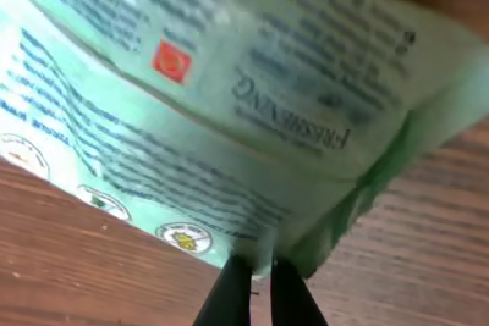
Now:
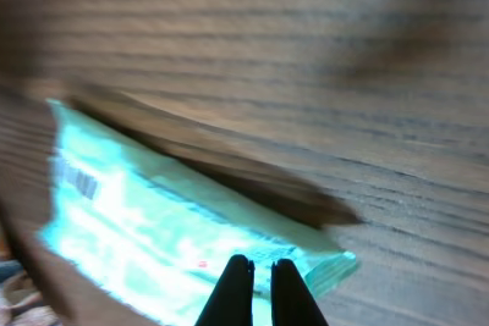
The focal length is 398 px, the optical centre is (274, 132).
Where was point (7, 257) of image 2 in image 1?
out of view
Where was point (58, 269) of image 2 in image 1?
out of view
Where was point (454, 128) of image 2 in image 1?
out of view
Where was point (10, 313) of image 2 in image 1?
out of view
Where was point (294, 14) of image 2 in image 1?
out of view
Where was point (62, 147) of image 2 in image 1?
out of view
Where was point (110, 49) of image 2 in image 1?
out of view
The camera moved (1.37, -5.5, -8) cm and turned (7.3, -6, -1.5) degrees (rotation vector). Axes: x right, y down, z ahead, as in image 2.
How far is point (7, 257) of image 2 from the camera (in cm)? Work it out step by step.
Match in image 1: out of view, so can't triangulate
Estimated depth: about 20.7 cm
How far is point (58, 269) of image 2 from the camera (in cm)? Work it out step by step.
Match in image 1: out of view, so can't triangulate
Estimated depth: about 21.6 cm
